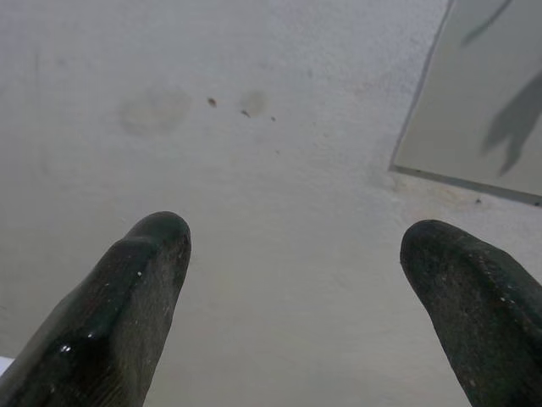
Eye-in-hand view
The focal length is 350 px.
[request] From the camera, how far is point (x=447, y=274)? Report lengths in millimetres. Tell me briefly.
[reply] Point (x=447, y=274) has a depth from the camera of 81 millimetres.
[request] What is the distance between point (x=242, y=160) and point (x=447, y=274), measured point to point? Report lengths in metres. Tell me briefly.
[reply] A string stretched from point (x=242, y=160) to point (x=447, y=274) would measure 0.260 metres.
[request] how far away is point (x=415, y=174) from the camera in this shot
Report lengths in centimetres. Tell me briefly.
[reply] Point (x=415, y=174) has a depth from the camera of 31.0 centimetres.
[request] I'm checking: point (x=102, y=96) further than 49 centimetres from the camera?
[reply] Nope
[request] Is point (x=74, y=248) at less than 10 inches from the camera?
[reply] Nope
